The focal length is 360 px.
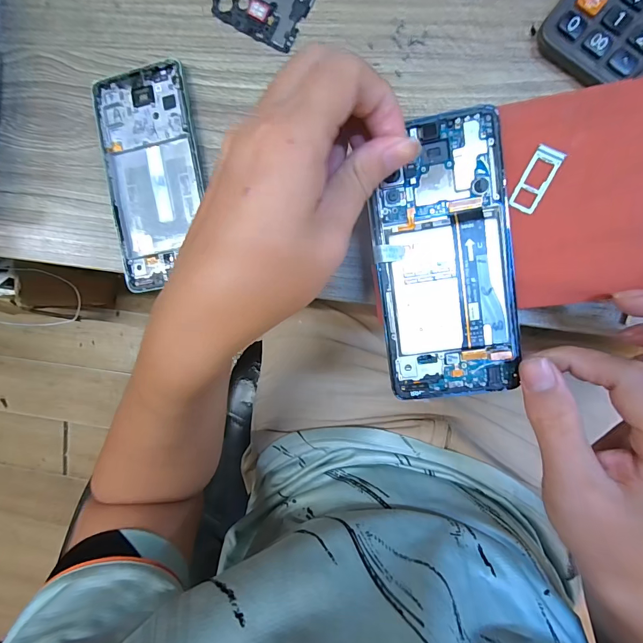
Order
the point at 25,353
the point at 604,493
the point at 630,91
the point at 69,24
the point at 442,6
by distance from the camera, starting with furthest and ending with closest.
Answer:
the point at 25,353, the point at 69,24, the point at 442,6, the point at 630,91, the point at 604,493

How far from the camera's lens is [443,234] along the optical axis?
209 mm

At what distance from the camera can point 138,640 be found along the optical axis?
0.559 ft

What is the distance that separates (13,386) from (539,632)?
58.03 inches

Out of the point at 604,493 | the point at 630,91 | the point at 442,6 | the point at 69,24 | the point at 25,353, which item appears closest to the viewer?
the point at 604,493

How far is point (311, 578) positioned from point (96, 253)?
289 mm

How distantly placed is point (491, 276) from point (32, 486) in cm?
159.7

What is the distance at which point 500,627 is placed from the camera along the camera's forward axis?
0.249m

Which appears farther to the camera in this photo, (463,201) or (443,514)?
(443,514)

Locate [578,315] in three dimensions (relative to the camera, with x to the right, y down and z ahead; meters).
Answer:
(0.174, -0.003, 0.247)

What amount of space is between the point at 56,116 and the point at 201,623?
363mm

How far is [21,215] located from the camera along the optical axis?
28.9 centimetres

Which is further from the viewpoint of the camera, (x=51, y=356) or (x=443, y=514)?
(x=51, y=356)

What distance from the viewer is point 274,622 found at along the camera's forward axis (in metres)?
0.198

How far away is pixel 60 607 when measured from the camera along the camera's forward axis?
0.197m

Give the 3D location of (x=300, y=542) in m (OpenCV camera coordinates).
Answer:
(-0.015, 0.162, 0.253)

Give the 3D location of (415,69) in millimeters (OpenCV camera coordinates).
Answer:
(63, -170, 253)

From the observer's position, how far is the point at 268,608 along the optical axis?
204 mm

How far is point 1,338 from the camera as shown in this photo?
1106 mm

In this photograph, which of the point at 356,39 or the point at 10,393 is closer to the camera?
the point at 356,39

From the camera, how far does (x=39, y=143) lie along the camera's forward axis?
284mm

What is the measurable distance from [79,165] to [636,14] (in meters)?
0.381

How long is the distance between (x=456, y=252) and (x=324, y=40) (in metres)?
0.179
